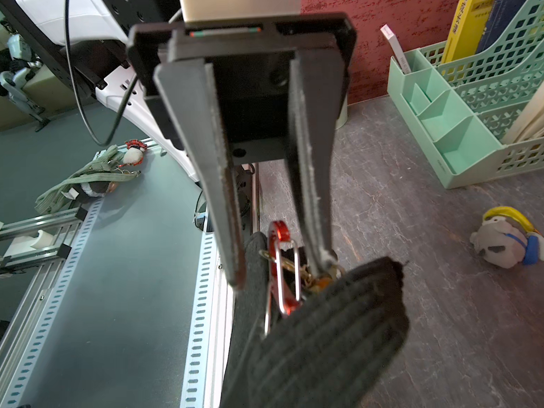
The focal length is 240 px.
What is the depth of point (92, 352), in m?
0.453
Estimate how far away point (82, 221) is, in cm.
65.9
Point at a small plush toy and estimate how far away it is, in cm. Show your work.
Pixel: (508, 242)
Endpoints: (492, 263), (532, 224)
Span in pixels = √((532 − 492)² + (263 − 224)²) = 56 px
Real span ≈ 8.2 cm
Distance = focal length × real span ÷ span in pixels = 240 × 8.2 ÷ 56 = 35.1 cm
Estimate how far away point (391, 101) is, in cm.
62.8
